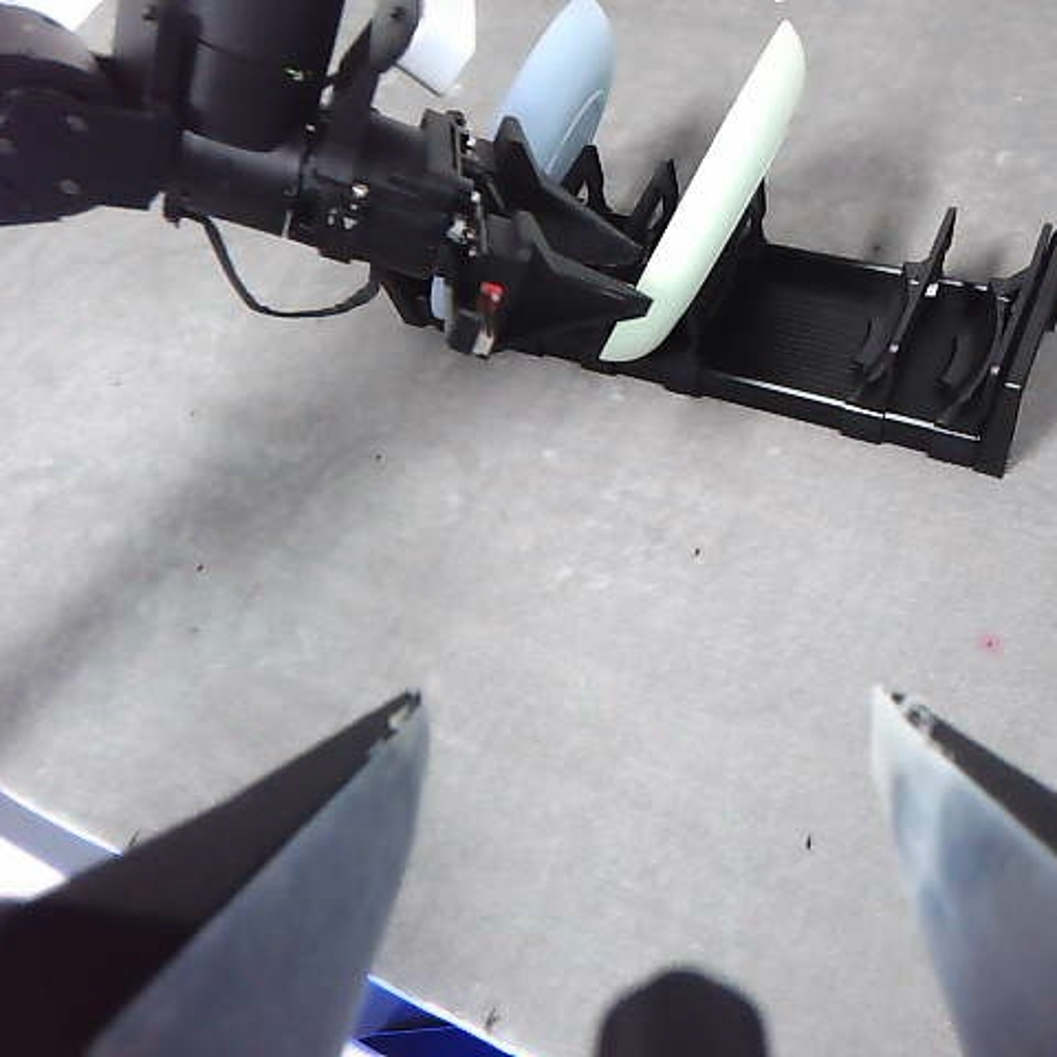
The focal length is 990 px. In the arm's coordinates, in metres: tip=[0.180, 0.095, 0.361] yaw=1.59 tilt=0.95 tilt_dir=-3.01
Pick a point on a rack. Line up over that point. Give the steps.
Rack: pixel (884, 364)
Where the gripper would land: (782, 1024)
Gap right in the picture ≈ 0.075 m
Gap up in the picture ≈ 0.319 m
Picture right, in the arm's axes = (cos(yaw), sin(yaw)) = (cos(1.59), sin(1.59)) = (-0.019, 1.000)
Picture up, in the arm's axes = (-sin(yaw), cos(yaw)) = (-1.000, -0.019)
Move = gap right × picture right + gap up × picture up = 0.075 × (-0.019, 1.000) + 0.319 × (-1.000, -0.019) = (-0.320, 0.069) m
Target = tip + move = (0.180, 0.095) + (-0.320, 0.069) = (-0.140, 0.164) m
Distance to move = √((-0.320)² + 0.069²) = 0.327 m
Lined up already (within 0.02 m)? 0.327 ≥ 0.02, so no
